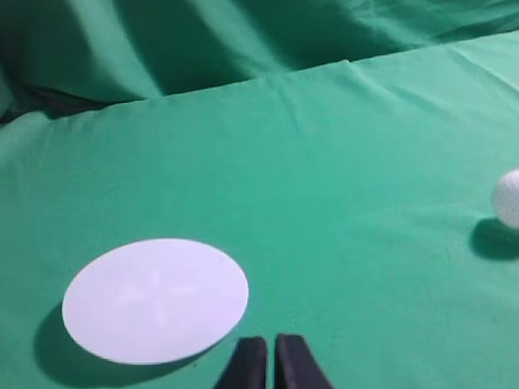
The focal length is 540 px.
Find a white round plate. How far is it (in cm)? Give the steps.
Position in the image: (153, 302)
Opposite edges: (63, 302), (246, 302)
Size in pixels = 246 - 63 = 183 px
True size ≈ 11.9 cm
Depth = focal length · true size / size in pixels = 540 · 11.9 / 183 = 35.1 cm
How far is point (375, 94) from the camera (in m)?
0.616
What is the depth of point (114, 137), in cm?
61.2
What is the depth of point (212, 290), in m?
0.362
